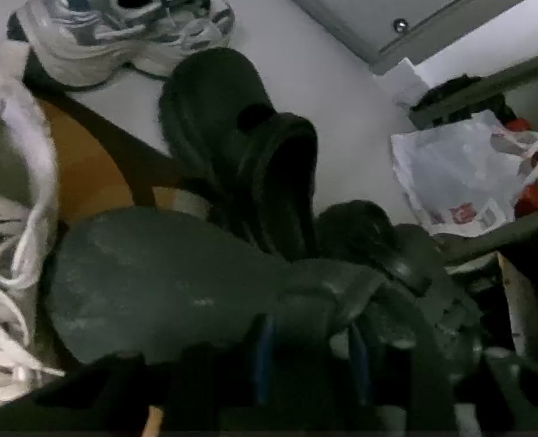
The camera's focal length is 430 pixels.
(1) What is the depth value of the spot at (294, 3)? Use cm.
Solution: 71.4 centimetres.
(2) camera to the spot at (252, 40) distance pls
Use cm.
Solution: 57.1 centimetres.
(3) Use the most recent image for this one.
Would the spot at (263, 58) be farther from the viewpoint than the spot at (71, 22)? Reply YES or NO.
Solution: YES.
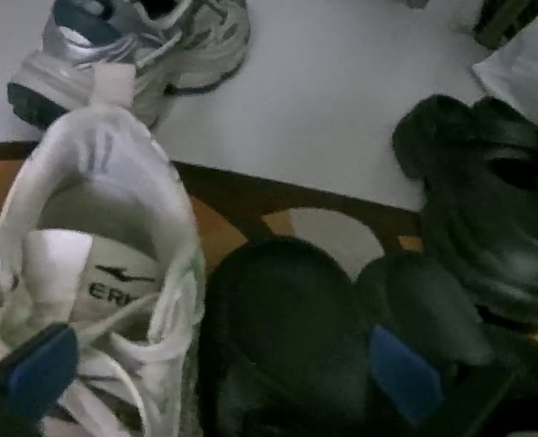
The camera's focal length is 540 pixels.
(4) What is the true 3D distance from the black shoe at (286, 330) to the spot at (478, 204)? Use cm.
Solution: 19.5 centimetres.
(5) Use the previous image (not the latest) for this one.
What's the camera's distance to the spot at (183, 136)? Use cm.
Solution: 37.7 centimetres.
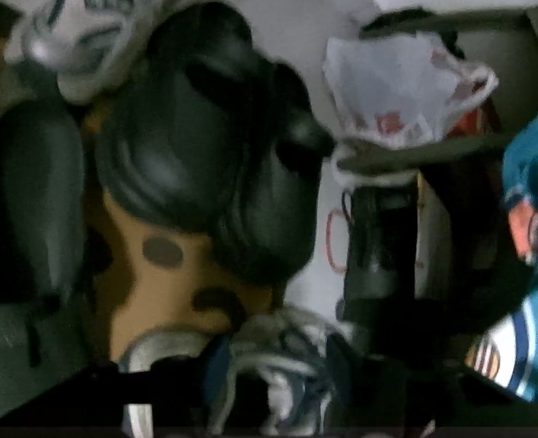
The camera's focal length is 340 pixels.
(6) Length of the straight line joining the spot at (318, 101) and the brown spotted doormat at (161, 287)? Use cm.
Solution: 37.7 centimetres.
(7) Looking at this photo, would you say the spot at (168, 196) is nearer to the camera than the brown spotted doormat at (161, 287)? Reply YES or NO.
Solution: YES.
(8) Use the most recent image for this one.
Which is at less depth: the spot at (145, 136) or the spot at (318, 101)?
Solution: The spot at (145, 136).
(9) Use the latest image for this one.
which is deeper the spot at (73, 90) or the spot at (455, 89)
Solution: The spot at (455, 89).
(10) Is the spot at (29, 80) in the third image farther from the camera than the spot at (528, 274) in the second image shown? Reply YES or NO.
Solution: NO.
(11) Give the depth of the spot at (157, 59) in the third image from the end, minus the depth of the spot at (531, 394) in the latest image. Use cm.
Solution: 21.5 centimetres.
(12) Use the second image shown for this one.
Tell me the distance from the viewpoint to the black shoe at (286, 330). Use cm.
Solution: 26.5 centimetres.
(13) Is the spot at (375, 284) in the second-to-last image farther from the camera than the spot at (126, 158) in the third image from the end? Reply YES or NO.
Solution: NO.
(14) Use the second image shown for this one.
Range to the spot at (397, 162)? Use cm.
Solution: 48.5 centimetres.
